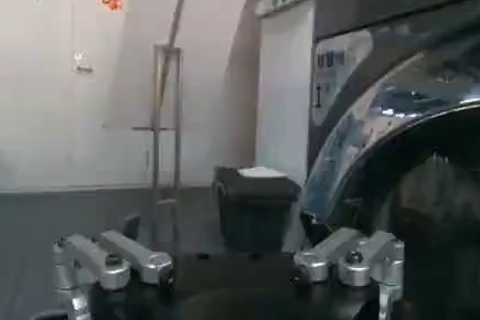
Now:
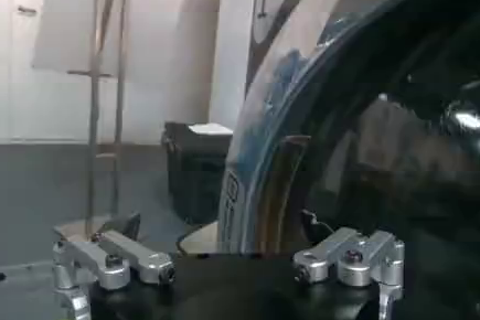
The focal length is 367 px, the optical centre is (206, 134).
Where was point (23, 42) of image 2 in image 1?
[83, 98]
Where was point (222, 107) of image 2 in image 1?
[268, 150]
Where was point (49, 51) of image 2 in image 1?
[117, 112]
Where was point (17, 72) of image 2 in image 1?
[77, 125]
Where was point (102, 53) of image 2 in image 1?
[160, 110]
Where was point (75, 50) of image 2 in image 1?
[139, 109]
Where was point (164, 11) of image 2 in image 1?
[213, 69]
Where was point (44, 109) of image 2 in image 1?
[101, 158]
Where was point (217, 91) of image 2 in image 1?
[263, 135]
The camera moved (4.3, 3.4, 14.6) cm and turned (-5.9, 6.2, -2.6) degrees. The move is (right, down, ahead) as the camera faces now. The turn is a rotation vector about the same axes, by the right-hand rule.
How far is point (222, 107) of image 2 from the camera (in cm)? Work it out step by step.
Same point in image 1: (268, 150)
Lens distortion: small
With the camera's turn undone = (268, 150) rotated by (5.9, -6.2, 2.6) degrees = (228, 114)
Shift in y = 114 - 107 = 7 px, too small to triangulate
Estimated depth ≈ 208.1 cm
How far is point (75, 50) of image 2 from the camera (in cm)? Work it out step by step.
Same point in image 1: (139, 109)
Lens distortion: small
With the camera's turn undone = (139, 109) rotated by (5.9, -6.2, 2.6) degrees = (98, 65)
Shift in x = 98 - 75 = 23 px
Pixels from centre = 98 - 206 = -108 px
Depth = (focal length · move right - pixels from centre · move ahead) / shift = (367 · 4.3 - (-108) · 14.6) / 23 = (1578.1 - (-1576.8)) / 23 = 3154.9 / 23 = 137.2 cm
